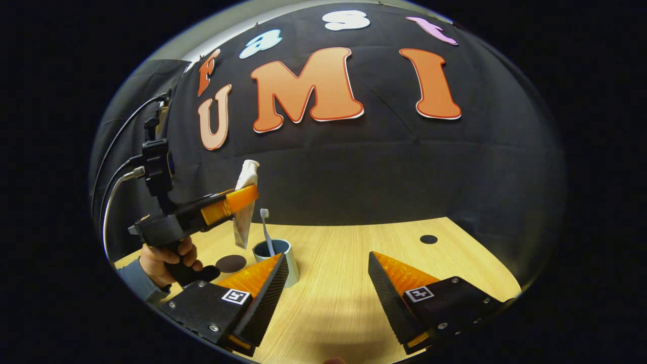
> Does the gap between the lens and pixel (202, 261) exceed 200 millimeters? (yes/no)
Yes
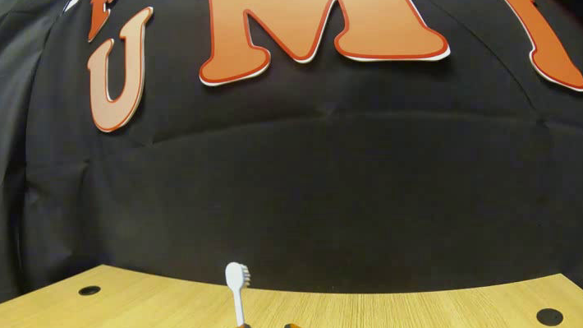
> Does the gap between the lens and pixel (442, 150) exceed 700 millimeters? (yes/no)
No
